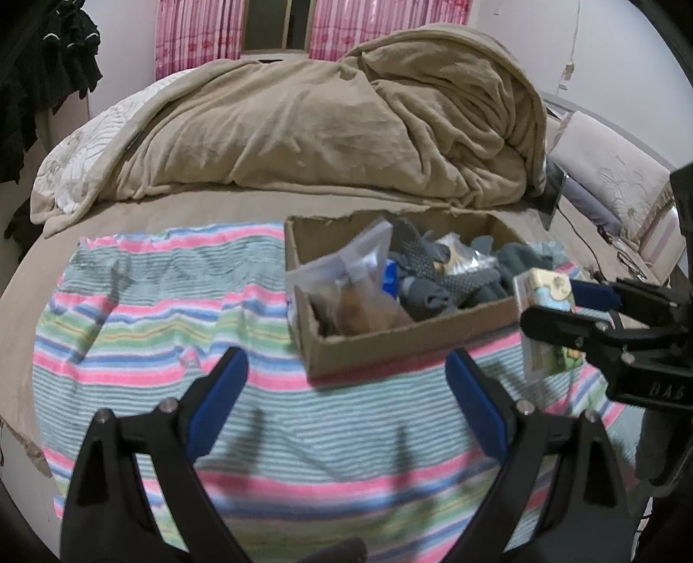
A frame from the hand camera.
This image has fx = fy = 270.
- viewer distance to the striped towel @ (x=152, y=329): 19.5 cm
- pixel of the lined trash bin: No lined trash bin in this image
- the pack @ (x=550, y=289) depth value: 12.1 cm
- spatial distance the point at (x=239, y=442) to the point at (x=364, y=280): 12.6 cm
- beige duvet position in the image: (x=347, y=130)
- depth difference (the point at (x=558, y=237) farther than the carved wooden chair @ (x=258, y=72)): No carved wooden chair in this image
